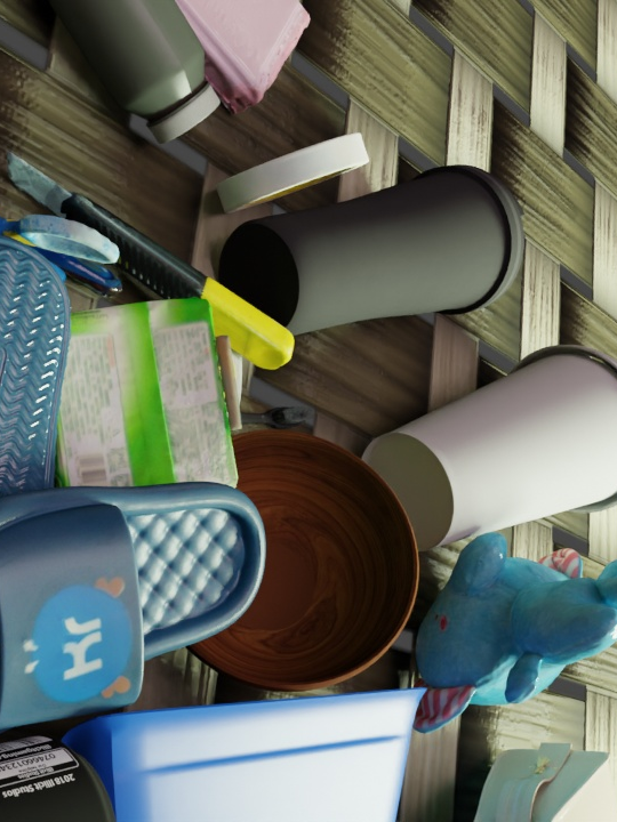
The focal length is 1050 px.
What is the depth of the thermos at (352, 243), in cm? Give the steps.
Edges: (217, 274), (522, 229)
Physical size across the line of sight ~ 20.4 cm
Apparent size = sqrt((522 - 217)**2 + (274 - 229)**2) = 308 px
Distance = focal length * physical size / apparent size = 1050 * 20.4 / 308 = 69.5 cm
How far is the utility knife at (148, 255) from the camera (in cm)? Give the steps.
Edges: (9, 170), (291, 360)
Physical size across the line of sight ~ 18.9 cm
Apparent size = sqrt((291 - 9)**2 + (360 - 170)**2) = 340 px
Distance = focal length * physical size / apparent size = 1050 * 18.9 / 340 = 58.4 cm
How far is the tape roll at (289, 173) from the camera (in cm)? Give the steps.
Edges: (210, 205), (365, 146)
Physical size across the line of sight ~ 10.2 cm
Apparent size = sqrt((365 - 210)**2 + (205 - 146)**2) = 166 px
Distance = focal length * physical size / apparent size = 1050 * 10.2 / 166 = 64.5 cm
